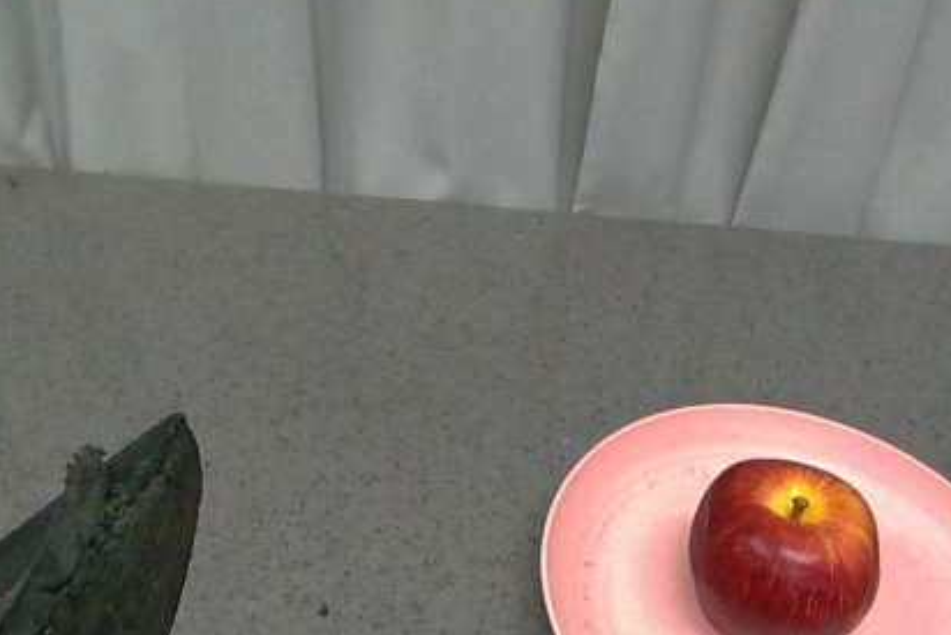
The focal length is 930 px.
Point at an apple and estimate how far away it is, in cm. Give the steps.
Pixel: (781, 546)
Edges: (688, 538), (878, 585)
Size in the image = sqrt((878 - 688)^2 + (585 - 538)^2) = 196 px
True size: about 7.5 cm
Distance from the camera = focal length * true size / size in the image = 930 * 7.5 / 196 = 35.6 cm
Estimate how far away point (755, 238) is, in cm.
70.9
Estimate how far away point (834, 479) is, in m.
0.389
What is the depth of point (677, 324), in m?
0.611
